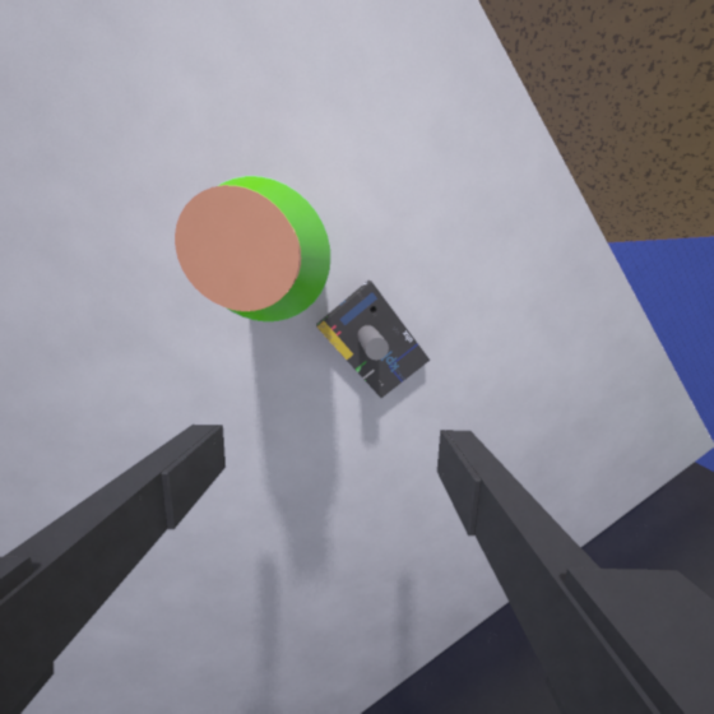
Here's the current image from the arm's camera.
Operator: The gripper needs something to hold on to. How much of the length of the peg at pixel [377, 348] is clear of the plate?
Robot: 3 cm.
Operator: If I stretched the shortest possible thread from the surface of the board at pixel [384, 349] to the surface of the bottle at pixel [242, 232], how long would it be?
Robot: 2 cm.
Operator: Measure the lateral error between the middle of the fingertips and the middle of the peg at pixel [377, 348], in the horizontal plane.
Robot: 4 cm.
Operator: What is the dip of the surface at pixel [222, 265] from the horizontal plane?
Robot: 0°.
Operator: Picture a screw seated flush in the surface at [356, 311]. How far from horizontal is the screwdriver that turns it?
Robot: 90°.
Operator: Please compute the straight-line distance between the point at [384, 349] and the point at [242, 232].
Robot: 11 cm.
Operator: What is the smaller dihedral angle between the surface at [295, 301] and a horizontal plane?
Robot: 61°.
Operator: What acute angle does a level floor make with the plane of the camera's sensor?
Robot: 21°.
